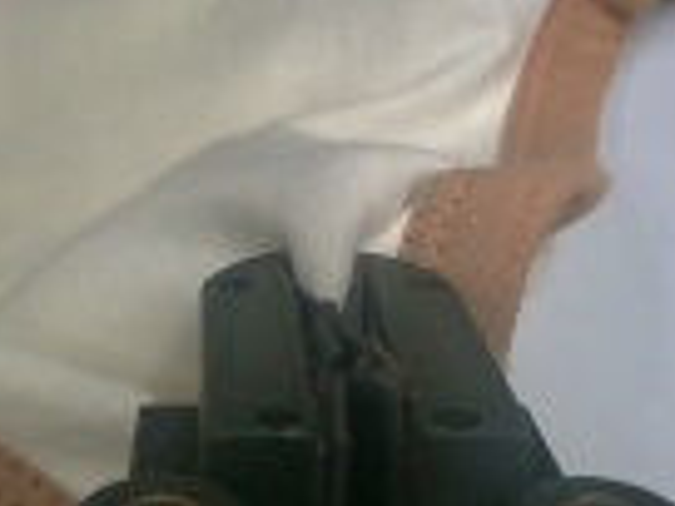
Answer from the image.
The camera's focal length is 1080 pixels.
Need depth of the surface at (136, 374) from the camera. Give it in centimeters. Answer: 12.1
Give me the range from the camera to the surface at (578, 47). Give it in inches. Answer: 6.5
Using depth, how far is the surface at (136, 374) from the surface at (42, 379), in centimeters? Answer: 1.1
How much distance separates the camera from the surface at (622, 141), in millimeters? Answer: 165
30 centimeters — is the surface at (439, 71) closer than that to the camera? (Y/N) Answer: Y.
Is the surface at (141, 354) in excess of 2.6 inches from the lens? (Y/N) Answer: Y.
